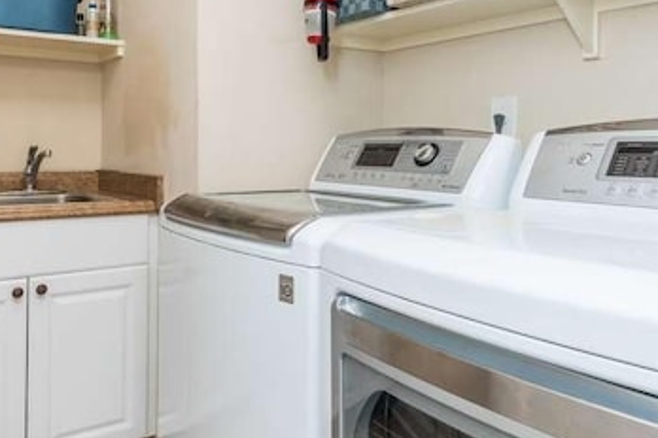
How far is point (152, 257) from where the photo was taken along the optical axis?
1968 mm

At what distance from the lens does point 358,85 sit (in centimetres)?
211

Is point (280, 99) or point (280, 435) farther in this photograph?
point (280, 99)

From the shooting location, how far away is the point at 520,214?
47.9 inches

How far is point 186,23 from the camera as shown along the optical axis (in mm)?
1738

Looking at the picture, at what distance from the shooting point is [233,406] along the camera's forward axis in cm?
121

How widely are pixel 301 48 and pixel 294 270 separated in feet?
3.67

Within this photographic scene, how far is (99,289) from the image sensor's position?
1866 mm

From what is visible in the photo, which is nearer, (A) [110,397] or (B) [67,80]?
(A) [110,397]

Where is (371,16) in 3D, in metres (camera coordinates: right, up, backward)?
(0.12, 0.60, -1.76)

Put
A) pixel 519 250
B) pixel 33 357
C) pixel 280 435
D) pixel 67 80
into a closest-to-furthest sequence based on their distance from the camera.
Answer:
1. pixel 519 250
2. pixel 280 435
3. pixel 33 357
4. pixel 67 80

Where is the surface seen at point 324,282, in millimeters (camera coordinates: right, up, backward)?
(-12, -99, -992)

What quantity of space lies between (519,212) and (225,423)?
712mm

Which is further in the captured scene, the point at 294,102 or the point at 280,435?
the point at 294,102

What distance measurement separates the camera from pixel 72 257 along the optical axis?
180 cm

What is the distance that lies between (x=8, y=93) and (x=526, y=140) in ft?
6.05

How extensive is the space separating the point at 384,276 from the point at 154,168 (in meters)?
1.32

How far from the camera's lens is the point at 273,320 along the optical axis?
1.08 meters

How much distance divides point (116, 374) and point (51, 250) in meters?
0.46

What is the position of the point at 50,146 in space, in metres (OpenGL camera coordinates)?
(-1.12, 0.29, -2.27)

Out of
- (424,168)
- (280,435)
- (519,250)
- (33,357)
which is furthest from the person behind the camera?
(33,357)

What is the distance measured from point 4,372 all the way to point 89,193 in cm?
79

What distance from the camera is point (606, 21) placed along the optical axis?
1.58m
